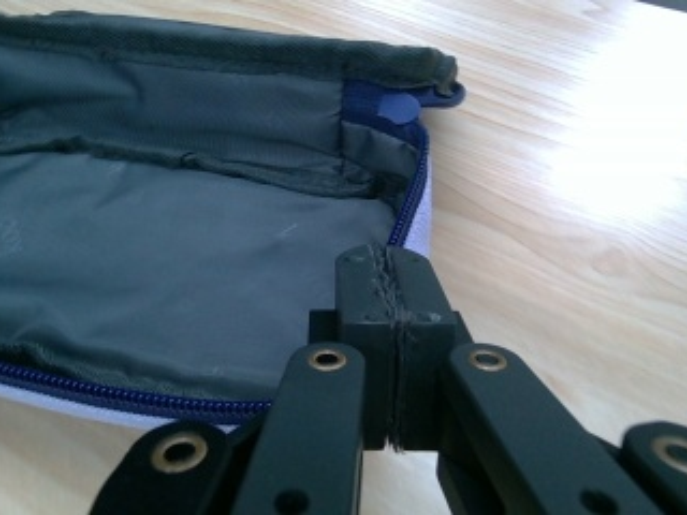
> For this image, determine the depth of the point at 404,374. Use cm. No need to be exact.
The depth is 8cm.
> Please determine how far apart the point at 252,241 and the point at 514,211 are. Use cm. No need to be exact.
approx 11cm
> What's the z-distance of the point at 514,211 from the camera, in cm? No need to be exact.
Maybe 20cm.
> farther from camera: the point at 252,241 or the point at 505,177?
The more distant is the point at 505,177.
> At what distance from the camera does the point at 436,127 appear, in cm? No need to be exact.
Looks like 22cm.
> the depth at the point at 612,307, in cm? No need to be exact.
It's roughly 17cm from the lens.
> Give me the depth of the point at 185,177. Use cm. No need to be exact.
It's roughly 19cm from the lens.
